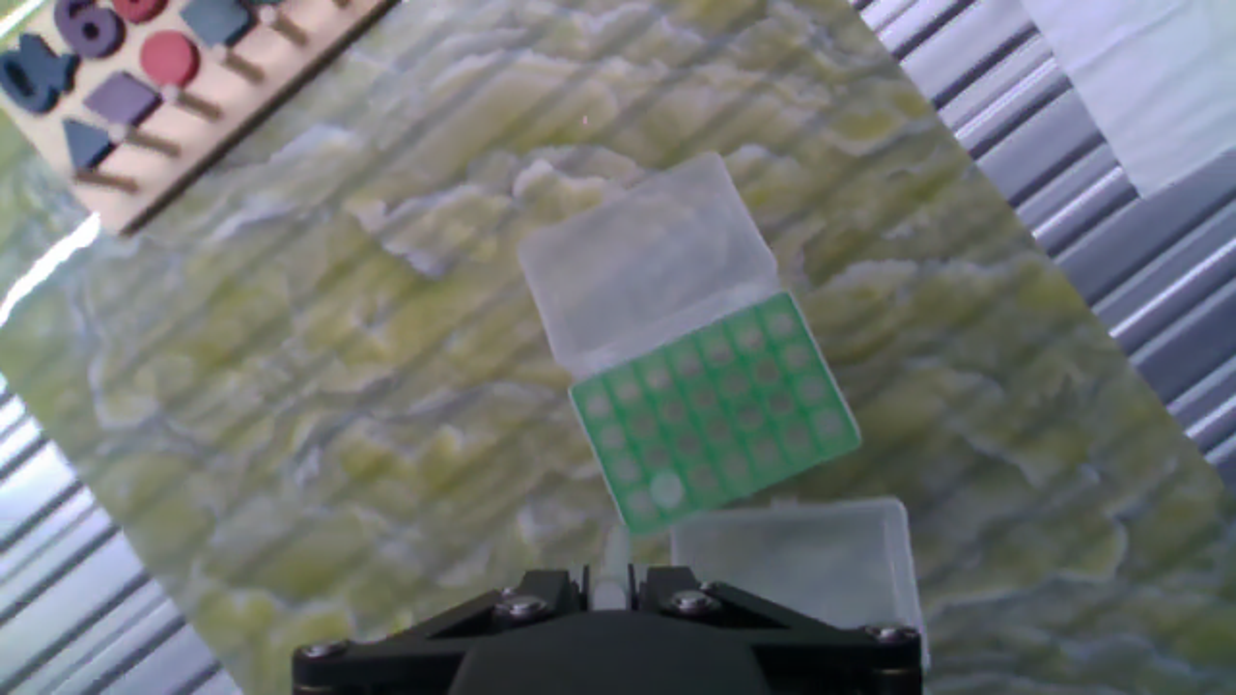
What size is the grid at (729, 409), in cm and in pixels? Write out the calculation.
Real size ≈ 12.2 cm
Opposite edges: (601, 465), (826, 367)
Apparent size = √((826 - 601)² + (465 - 367)²) = 245 px
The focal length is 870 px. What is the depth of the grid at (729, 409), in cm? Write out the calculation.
Distance = focal length · real size / apparent size = 870 · 12.2 / 245 = 43.3 cm
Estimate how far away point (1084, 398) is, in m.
0.55
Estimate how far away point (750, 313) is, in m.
0.44
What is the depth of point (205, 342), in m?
0.59
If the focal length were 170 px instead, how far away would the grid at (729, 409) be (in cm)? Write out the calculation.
Distance = focal length · real size / apparent size = 170 · 12.2 / 245 = 8.5 cm
